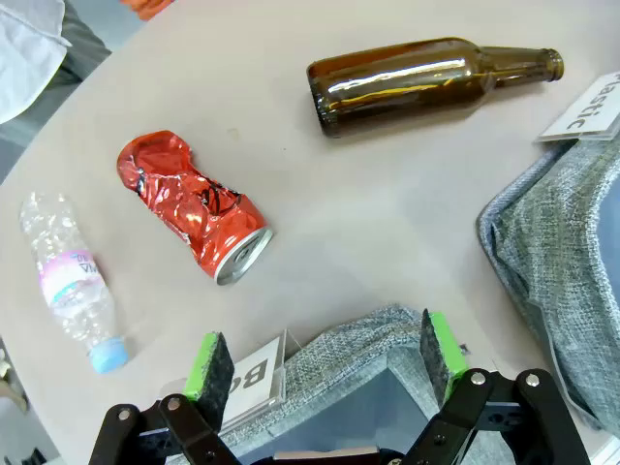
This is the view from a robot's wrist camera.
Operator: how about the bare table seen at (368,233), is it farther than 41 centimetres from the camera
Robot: no
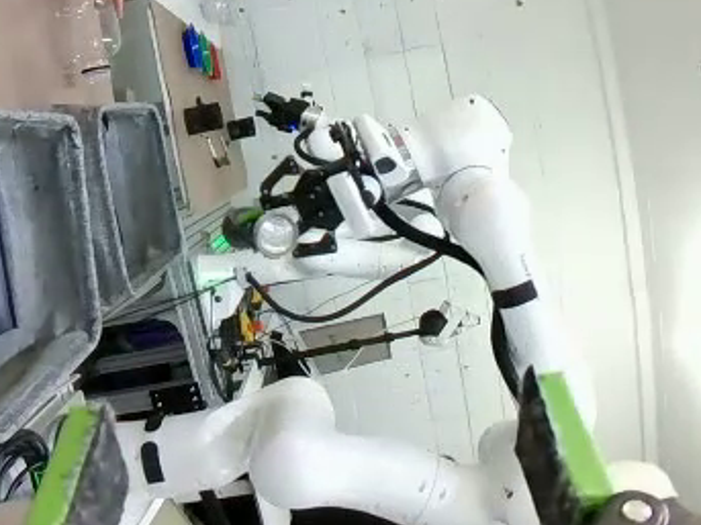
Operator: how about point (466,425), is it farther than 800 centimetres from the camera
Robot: no
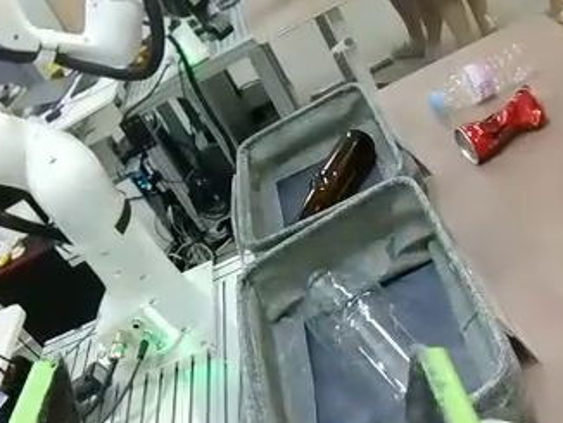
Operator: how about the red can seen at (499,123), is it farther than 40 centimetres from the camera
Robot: yes
